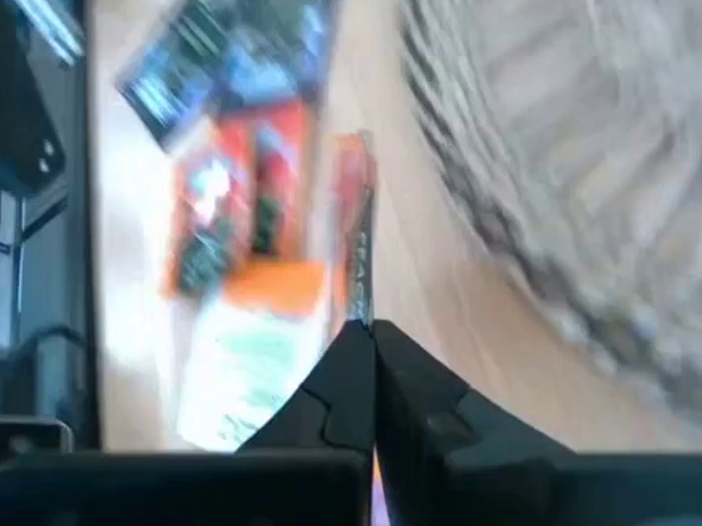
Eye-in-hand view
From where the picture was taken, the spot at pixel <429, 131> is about 20.3 cm away.
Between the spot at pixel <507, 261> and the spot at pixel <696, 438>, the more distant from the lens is the spot at pixel <507, 261>.
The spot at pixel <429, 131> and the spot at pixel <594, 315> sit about 9.2 cm from each other.
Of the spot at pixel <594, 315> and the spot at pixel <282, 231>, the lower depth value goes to the spot at pixel <594, 315>.
